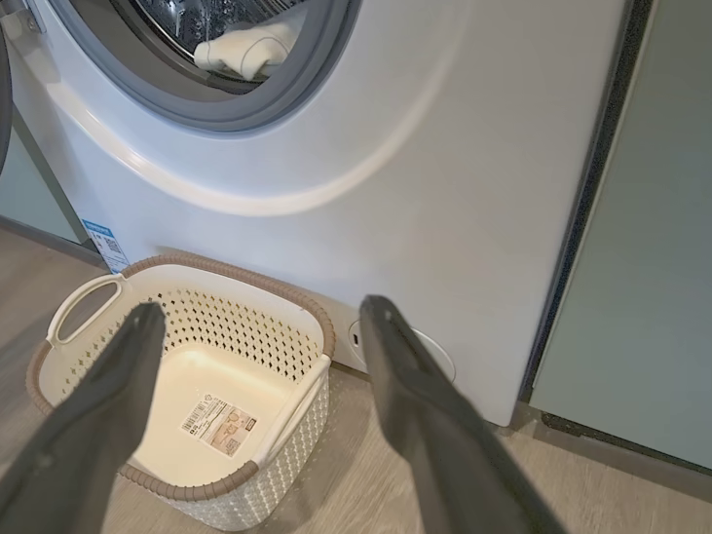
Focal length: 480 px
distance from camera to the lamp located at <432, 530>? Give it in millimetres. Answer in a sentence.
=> I can't find the lamp in this picture.
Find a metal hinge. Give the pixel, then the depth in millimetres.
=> <7, 6>, 363 millimetres
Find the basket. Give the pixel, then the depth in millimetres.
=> <225, 496>, 338 millimetres
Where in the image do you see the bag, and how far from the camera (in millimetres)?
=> I can't spot any bag.
